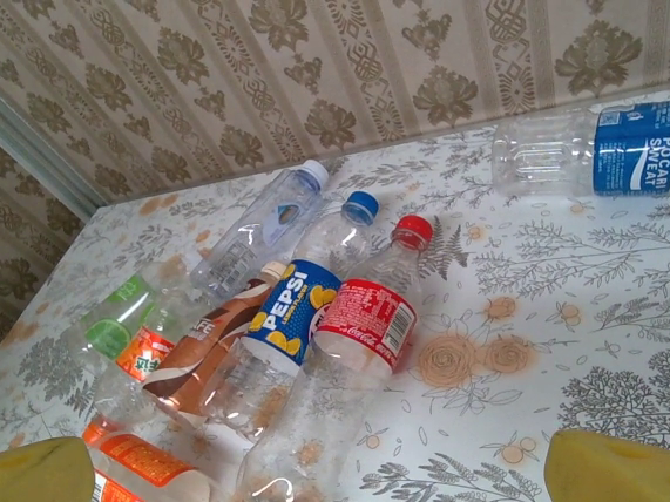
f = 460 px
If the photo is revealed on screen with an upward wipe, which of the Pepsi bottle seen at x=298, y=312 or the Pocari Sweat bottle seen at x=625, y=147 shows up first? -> the Pepsi bottle
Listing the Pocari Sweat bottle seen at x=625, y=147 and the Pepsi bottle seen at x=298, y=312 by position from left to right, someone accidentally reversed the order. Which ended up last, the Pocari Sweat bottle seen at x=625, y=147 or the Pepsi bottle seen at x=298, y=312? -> the Pepsi bottle
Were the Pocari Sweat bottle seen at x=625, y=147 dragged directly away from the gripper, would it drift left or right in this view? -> right
